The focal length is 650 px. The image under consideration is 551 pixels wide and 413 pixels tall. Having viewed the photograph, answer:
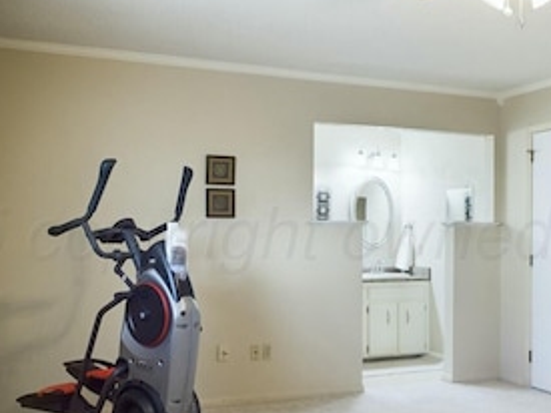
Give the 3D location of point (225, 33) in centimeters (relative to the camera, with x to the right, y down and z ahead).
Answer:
(-30, -105, 404)

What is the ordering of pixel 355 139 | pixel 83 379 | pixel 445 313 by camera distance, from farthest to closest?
pixel 355 139
pixel 445 313
pixel 83 379

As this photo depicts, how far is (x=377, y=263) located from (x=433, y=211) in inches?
38.1

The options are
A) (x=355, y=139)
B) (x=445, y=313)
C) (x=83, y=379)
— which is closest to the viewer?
(x=83, y=379)

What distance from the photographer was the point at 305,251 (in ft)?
16.2

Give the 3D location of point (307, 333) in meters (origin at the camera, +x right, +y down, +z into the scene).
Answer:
(0.25, 0.98, 4.92)

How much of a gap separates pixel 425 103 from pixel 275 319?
2181mm

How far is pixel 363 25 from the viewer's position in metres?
3.81

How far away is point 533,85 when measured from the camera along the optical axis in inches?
206

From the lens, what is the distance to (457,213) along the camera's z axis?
6.06 meters

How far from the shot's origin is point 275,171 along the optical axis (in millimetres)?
4871

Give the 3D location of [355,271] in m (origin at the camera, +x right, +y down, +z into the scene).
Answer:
(0.64, 0.52, 5.09)

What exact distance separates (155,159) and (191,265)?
2.57 ft

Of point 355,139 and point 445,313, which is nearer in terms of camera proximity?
point 445,313

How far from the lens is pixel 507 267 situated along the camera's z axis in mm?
5449

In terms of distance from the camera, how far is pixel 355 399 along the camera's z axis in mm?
4812

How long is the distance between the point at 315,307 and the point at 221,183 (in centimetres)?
119

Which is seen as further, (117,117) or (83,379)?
(117,117)

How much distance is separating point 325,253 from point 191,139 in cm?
133

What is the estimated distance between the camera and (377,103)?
523 centimetres

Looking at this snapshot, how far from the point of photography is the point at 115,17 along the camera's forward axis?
3.81 m

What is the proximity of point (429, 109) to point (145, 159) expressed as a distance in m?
2.39

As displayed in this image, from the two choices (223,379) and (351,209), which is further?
(351,209)
